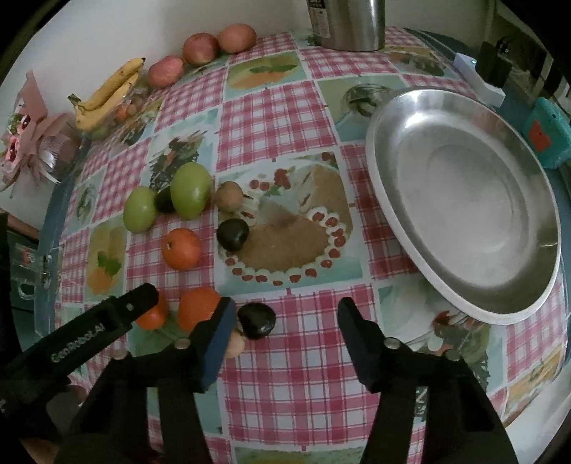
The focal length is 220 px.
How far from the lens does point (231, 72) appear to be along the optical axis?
0.873 ft

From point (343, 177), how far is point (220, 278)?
0.135 meters

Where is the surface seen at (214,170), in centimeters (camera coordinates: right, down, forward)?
(-7.3, -7.9, 21.1)

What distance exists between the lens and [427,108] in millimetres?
162

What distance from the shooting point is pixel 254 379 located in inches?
5.72

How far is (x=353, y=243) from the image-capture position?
0.161 metres

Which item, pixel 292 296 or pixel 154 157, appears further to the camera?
pixel 154 157

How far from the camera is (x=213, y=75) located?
278 millimetres

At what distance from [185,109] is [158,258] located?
0.233 m

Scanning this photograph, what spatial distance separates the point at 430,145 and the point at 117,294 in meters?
0.379

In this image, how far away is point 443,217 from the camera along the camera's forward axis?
14.8 centimetres

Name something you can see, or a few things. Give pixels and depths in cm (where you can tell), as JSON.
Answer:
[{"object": "steel thermos", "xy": [345, 23]}, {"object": "teal box", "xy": [545, 131]}, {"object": "pink bouquet", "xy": [26, 142]}, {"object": "dark plum", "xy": [256, 319], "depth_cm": 14.3}, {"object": "empty steel plate", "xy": [463, 200], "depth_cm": 14.7}]

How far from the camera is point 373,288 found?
0.489 ft

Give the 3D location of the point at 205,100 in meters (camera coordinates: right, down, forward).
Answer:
(-0.117, -0.213, 0.256)

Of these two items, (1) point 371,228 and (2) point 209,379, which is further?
(1) point 371,228

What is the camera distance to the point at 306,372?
140 millimetres

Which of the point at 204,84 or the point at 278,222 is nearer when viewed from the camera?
the point at 278,222

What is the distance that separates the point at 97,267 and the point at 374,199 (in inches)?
13.68
